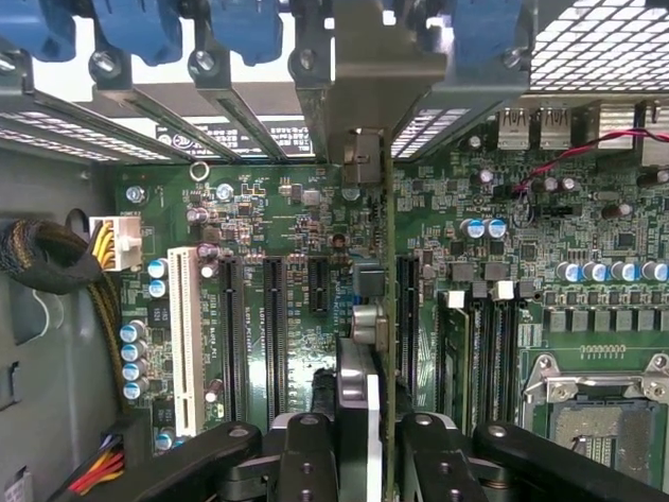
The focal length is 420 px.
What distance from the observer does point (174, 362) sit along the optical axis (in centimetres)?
18.6

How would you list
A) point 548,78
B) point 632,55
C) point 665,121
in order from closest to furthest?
point 632,55
point 548,78
point 665,121

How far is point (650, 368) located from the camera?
0.199 meters

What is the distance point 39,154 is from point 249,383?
5.04 inches

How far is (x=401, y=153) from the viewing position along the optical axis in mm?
169

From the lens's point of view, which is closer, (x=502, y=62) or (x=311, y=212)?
(x=502, y=62)

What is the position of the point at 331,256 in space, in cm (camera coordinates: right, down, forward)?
(-0.1, 0.2, 19.5)

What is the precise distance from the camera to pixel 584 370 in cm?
19.9

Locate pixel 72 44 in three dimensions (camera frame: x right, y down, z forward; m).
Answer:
(-0.050, -0.039, 0.079)

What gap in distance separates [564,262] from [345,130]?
13.0 centimetres

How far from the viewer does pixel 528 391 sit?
0.653 feet

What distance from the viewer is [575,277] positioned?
0.620 ft

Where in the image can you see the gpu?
(366, 347)

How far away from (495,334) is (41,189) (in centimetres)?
20.0

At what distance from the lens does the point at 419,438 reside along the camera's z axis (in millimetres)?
93

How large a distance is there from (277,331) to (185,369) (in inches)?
1.76

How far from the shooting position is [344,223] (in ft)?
0.637

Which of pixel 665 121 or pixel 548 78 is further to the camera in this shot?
pixel 665 121
